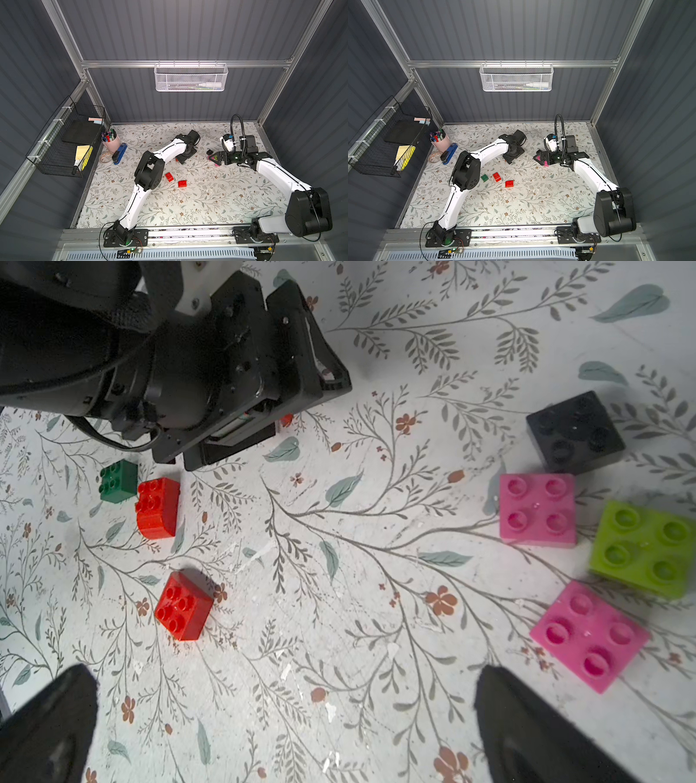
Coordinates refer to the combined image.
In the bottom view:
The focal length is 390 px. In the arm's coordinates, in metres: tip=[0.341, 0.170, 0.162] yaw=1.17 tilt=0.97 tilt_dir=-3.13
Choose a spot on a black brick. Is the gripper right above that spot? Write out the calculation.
Black brick: pixel (574, 432)
Where the gripper would land: (430, 661)
Offset right in the picture ≈ 0.087 m
Offset up in the picture ≈ 0.100 m
Picture right, in the arm's axes = (cos(yaw), sin(yaw)) = (cos(1.17), sin(1.17)) = (0.390, 0.921)
Picture up, in the arm's axes = (-sin(yaw), cos(yaw)) = (-0.921, 0.390)
Move = offset right · picture right + offset up · picture up = 0.087 · (0.390, 0.921) + 0.100 · (-0.921, 0.390) = (-0.058, 0.119) m
Target = tip + move = (0.341, 0.170) + (-0.058, 0.119) = (0.283, 0.289) m
Length of the move = √((-0.058)² + 0.119²) = 0.132 m
Lined up (within 0.02 m)? 0.132 ≥ 0.02, so no
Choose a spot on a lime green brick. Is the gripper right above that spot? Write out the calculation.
Lime green brick: pixel (644, 548)
Where the gripper would land: (430, 661)
Offset right in the picture ≈ 0.100 m
Offset up in the picture ≈ 0.044 m
Picture right, in the arm's axes = (cos(yaw), sin(yaw)) = (cos(1.17), sin(1.17)) = (0.390, 0.921)
Picture up, in the arm's axes = (-sin(yaw), cos(yaw)) = (-0.921, 0.390)
Move = offset right · picture right + offset up · picture up = 0.100 · (0.390, 0.921) + 0.044 · (-0.921, 0.390) = (-0.002, 0.109) m
Target = tip + move = (0.341, 0.170) + (-0.002, 0.109) = (0.339, 0.279) m
Length of the move = √((-0.002)² + 0.109²) = 0.109 m
Lined up (within 0.02 m)? 0.109 ≥ 0.02, so no
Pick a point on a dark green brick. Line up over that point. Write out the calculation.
Dark green brick: pixel (118, 481)
Where the gripper would land: (430, 661)
Offset right in the picture ≈ -0.273 m
Offset up in the picture ≈ 0.142 m
Picture right, in the arm's axes = (cos(yaw), sin(yaw)) = (cos(1.17), sin(1.17)) = (0.390, 0.921)
Picture up, in the arm's axes = (-sin(yaw), cos(yaw)) = (-0.921, 0.390)
Move = offset right · picture right + offset up · picture up = -0.273 · (0.390, 0.921) + 0.142 · (-0.921, 0.390) = (-0.237, -0.196) m
Target = tip + move = (0.341, 0.170) + (-0.237, -0.196) = (0.104, -0.026) m
Length of the move = √((-0.237)² + (-0.196)²) = 0.308 m
Already lined up (within 0.02 m)? 0.308 ≥ 0.02, so no
